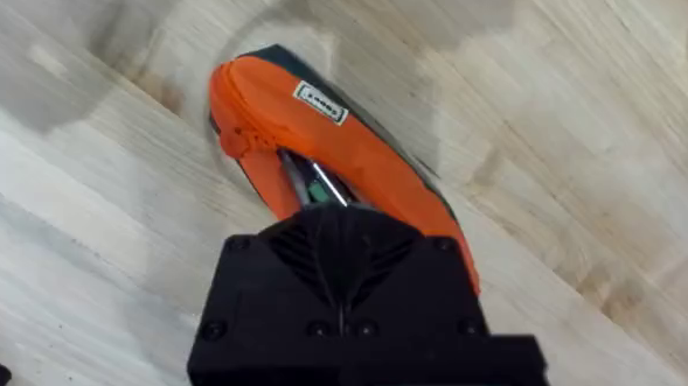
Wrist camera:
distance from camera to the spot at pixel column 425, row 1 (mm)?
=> 299 mm
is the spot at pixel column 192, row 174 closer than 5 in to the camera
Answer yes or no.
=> no
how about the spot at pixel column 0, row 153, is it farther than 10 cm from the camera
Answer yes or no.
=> yes
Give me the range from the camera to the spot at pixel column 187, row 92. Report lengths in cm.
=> 31.1 cm
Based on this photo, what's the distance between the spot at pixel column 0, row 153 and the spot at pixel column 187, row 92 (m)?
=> 0.152 m
